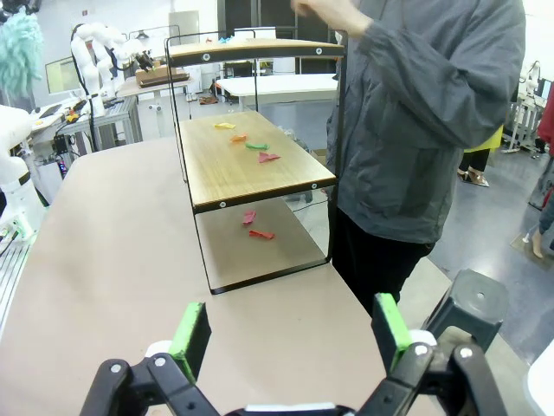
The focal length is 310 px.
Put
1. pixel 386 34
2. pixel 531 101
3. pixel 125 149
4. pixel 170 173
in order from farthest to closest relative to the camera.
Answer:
pixel 531 101 → pixel 125 149 → pixel 170 173 → pixel 386 34

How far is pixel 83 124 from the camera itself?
6.254 feet

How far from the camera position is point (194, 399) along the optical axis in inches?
3.08

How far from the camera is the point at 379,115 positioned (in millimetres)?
524

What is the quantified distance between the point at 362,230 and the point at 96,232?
60.3 centimetres

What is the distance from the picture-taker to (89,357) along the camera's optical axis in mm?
356

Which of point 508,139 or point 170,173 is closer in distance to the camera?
point 170,173

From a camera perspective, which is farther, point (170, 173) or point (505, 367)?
point (505, 367)

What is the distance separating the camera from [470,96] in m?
0.357

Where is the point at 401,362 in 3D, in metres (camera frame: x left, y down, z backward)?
(-0.039, 0.047, -0.086)

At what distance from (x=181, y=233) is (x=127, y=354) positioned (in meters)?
0.279

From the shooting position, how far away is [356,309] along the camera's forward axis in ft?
1.430

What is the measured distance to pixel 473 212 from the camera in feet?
6.923

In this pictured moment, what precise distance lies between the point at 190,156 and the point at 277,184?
18.2 centimetres

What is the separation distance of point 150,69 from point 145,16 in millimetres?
3879

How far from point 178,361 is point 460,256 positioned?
78.64 inches

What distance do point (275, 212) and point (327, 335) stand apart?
31.8 centimetres

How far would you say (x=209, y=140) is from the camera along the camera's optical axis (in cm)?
56.9

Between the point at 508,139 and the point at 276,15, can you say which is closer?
the point at 508,139

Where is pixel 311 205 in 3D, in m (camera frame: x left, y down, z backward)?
(-0.258, -0.070, -2.349)

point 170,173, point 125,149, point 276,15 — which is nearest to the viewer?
point 170,173

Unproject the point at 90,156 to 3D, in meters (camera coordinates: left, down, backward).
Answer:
(0.678, -0.213, -0.981)

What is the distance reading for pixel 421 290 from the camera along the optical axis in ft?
5.255
